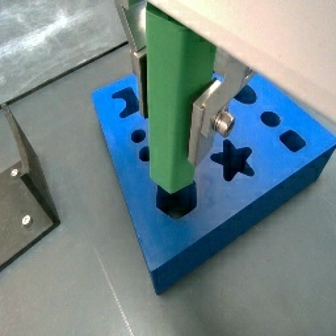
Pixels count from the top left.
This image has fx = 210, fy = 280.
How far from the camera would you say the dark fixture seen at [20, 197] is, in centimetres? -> 27.2 centimetres
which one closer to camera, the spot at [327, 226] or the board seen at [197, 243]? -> The board seen at [197, 243]
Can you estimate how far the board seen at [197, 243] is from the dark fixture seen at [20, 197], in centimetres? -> 24.1 centimetres
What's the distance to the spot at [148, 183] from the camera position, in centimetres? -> 21.3 centimetres
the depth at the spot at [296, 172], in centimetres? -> 20.6 centimetres
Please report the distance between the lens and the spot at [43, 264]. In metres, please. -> 0.230 metres
